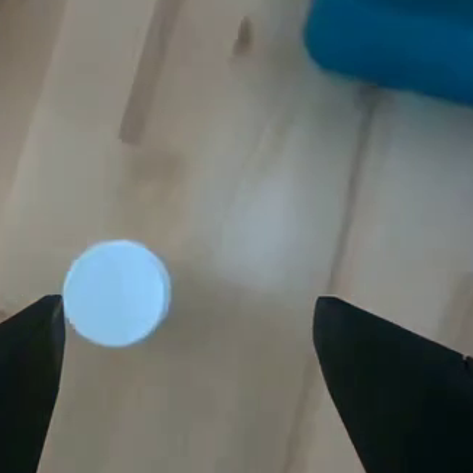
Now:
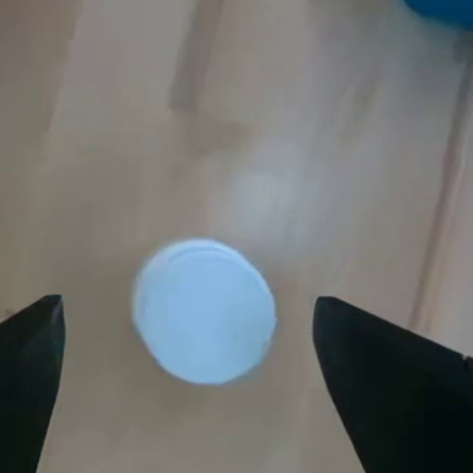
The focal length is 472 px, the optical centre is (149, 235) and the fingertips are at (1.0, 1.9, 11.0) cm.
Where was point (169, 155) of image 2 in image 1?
[116, 179]
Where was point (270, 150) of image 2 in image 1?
[201, 176]
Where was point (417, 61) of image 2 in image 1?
[324, 106]
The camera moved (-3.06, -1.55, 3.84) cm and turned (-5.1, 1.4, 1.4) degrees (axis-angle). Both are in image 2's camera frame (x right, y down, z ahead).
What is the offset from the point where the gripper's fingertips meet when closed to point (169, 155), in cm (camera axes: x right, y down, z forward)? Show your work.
In image 1: (116, 179)
Lens distortion: small
Without the rotation = (116, 179) rotated by (5.1, -1.4, -1.4) degrees = (102, 137)
Disparity in x = 102 - 169 = -67 px
Pixels from centre = 102 - 149 = -47 px
Depth = (focal length * move right - pixels from centre * move ahead) / disparity = (472 * (-3.06) - (-47) * 3.84) / (-67) = (-1444.32 - (-180.48)) / (-67) = -1263.84 / (-67) = 18.9 cm
Right of the camera = (x - centre x) * depth / focal length = (169 - 149) * 18.9 / 472 = 0.8 cm
Down from the camera = (y - centre y) * depth / focal length = (155 - 235) * 18.9 / 472 = -3.2 cm
Offset = (right, down, depth) - fingertips = (0.8, -3.2, 18.9) - (1.0, 1.9, 11.0) = (-0.2, -5.1, 7.9) cm
Would the fingertips close on that exact spot? no
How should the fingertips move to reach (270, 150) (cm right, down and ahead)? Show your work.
In image 1: (201, 176)
Lens distortion: small
Without the rotation = (201, 176) rotated by (5.1, -1.4, -1.4) degrees = (188, 132)
Disparity in x = 188 - 270 = -82 px
Pixels from centre = 188 - 149 = 39 px
Depth = (focal length * move right - pixels from centre * move ahead) / disparity = (472 * (-3.06) - 39 * 3.84) / (-82) = (-1444.32 - 149.76) / (-82) = -1594.08 / (-82) = 19.4 cm
Right of the camera = (x - centre x) * depth / focal length = (270 - 149) * 19.4 / 472 = 5.0 cm
Down from the camera = (y - centre y) * depth / focal length = (150 - 235) * 19.4 / 472 = -3.5 cm
Offset = (right, down, depth) - fingertips = (5.0, -3.5, 19.4) - (1.0, 1.9, 11.0) = (4.0, -5.4, 8.4) cm
Would the fingertips close on that exact spot? no
